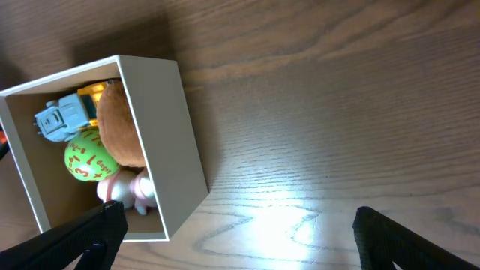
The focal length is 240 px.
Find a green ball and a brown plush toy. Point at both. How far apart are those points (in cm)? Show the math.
Green ball: pixel (91, 163), depth ~ 29.5 cm
Brown plush toy: pixel (118, 136), depth ~ 25.4 cm
Difference in the image plane ~ 6.4 cm
Depth difference = 29.5 - 25.4 = 4.1 cm
Distance = sqrt(difference in the image plane**2 + depth difference**2) = sqrt(6.4**2 + 4.1**2) = 7.6 cm
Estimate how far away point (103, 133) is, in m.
0.257
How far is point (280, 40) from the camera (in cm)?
27.2
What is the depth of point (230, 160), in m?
0.320
